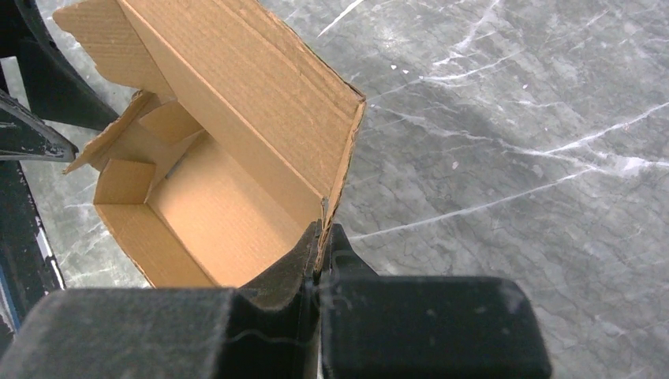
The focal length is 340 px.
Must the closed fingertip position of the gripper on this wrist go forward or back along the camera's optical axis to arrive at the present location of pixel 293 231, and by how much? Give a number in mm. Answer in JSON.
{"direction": "forward", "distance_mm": 116}

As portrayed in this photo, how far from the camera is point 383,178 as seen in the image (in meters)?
0.261

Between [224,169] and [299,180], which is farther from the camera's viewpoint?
[224,169]

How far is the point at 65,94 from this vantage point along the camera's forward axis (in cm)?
29.2

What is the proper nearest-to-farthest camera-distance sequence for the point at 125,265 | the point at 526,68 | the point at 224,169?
1. the point at 526,68
2. the point at 224,169
3. the point at 125,265

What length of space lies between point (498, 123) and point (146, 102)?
257 millimetres

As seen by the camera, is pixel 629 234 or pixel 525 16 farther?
pixel 525 16

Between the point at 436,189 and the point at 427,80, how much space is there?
8.6 centimetres

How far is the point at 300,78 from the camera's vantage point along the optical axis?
0.468 feet

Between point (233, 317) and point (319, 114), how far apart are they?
0.115 meters

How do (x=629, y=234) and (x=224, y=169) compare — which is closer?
(x=629, y=234)

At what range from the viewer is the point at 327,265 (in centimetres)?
9.4

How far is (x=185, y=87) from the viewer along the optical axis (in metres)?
0.195

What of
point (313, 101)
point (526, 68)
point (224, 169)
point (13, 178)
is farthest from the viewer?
point (13, 178)

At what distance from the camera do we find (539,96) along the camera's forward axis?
0.242 metres

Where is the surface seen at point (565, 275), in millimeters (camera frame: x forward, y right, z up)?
(220, 145, -56)

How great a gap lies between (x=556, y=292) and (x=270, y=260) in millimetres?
202

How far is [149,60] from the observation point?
212 mm

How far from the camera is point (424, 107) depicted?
26.2 centimetres

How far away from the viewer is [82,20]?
19.5 centimetres

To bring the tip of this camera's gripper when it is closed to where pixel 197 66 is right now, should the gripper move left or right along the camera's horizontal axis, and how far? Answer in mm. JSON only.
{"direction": "left", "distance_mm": 60}

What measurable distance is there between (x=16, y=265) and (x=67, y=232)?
6.9 cm

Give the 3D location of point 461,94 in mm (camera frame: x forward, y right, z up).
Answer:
(256, 91, 70)

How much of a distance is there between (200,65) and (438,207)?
17.7cm

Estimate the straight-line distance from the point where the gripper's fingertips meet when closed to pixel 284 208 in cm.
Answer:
11.0

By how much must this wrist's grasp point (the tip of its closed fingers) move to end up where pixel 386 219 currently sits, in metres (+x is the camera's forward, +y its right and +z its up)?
(0.106, 0.040, -0.005)

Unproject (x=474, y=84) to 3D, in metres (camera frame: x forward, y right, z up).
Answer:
(0.255, 0.100, 0.077)
